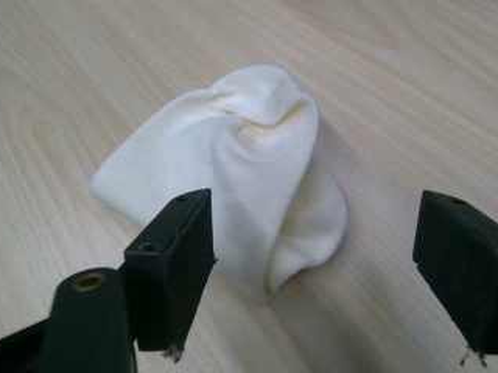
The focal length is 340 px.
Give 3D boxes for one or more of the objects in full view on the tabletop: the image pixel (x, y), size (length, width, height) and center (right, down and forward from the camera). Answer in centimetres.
1. white cloth: [249, 139], [9.7, 8.0, 3.0], [-0.4, -1.0, 13.7] cm

